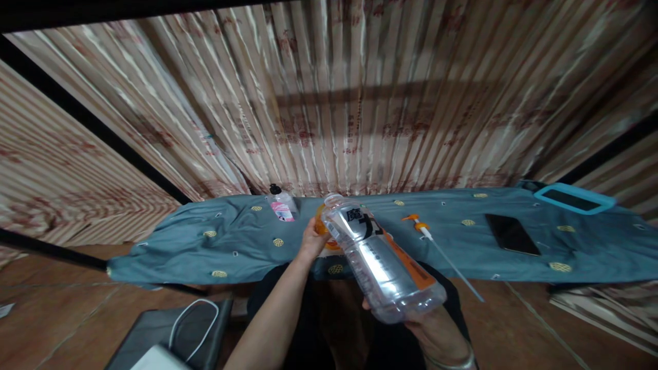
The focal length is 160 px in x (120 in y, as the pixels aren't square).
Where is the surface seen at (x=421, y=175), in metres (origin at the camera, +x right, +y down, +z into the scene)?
(0.626, -0.113, 1.047)

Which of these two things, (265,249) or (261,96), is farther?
(261,96)

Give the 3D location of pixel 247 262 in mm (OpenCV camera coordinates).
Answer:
(-215, 274, 463)

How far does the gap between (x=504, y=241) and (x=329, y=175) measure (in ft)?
3.578

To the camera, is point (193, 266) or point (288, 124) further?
point (288, 124)

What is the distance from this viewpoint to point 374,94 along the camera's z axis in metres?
0.721

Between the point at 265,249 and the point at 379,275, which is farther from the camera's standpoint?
the point at 265,249

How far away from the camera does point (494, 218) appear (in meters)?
0.891

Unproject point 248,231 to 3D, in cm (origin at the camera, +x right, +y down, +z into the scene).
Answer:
(-25.6, 18.9, 56.0)

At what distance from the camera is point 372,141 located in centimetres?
90.1

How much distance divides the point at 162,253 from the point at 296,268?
465 mm

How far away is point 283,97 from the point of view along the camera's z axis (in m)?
0.737

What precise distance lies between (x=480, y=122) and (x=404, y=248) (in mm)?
987

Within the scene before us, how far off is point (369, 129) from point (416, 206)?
0.551 m

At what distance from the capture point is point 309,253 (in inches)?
13.57

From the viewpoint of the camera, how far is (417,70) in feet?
2.156

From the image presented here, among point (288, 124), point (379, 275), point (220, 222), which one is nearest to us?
point (379, 275)

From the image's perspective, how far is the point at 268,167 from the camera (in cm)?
108.5

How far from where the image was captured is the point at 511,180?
41.66 inches

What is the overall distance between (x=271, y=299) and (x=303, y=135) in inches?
33.71

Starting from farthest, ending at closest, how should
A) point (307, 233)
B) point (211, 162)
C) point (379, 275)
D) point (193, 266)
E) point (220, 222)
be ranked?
point (211, 162), point (220, 222), point (193, 266), point (307, 233), point (379, 275)

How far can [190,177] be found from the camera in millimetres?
1125

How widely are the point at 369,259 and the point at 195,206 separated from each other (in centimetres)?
69.3
